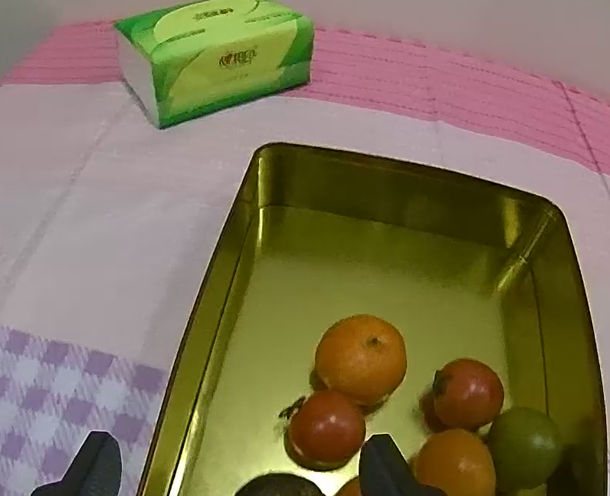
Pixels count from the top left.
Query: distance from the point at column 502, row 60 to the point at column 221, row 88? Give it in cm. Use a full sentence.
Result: The estimated distance from the point at column 221, row 88 to the point at column 502, row 60 is 30.6 centimetres.
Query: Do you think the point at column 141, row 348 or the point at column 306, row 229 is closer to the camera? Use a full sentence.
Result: Weighing the point at column 141, row 348 against the point at column 306, row 229 for camera distance, the nearer is the point at column 141, row 348.
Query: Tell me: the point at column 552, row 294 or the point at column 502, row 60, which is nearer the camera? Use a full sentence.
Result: The nearer to the camera, of the point at column 552, row 294 and the point at column 502, row 60, is the point at column 552, row 294.
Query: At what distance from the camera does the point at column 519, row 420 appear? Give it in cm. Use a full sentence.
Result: The camera's distance to the point at column 519, row 420 comes out to 17.5 centimetres.
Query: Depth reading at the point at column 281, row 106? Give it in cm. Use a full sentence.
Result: The camera's distance to the point at column 281, row 106 comes out to 35.7 centimetres.
